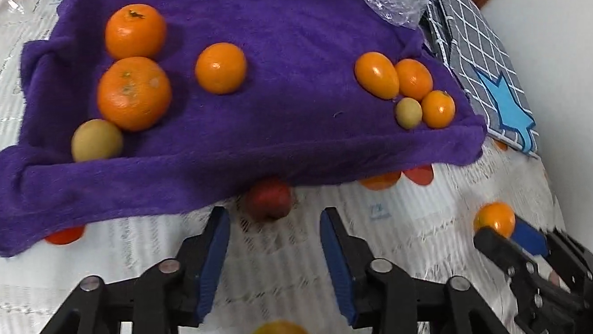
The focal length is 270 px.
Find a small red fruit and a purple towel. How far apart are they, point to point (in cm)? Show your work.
Small red fruit: pixel (269, 198), depth ≈ 12.8 cm
Purple towel: pixel (270, 103), depth ≈ 17.7 cm
Difference across the image ≈ 5.2 cm
Depth difference = 17.7 − 12.8 = 4.9 cm
Total distance = √(difference across the image² + depth difference²) = √(5.2² + 4.9²) = 7.1 cm
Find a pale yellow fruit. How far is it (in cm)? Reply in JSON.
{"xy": [96, 140], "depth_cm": 10.7}
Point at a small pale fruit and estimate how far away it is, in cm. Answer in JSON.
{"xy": [409, 113], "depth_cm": 19.3}
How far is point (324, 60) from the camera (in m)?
0.22
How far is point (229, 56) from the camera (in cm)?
15.3
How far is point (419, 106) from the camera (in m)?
0.20
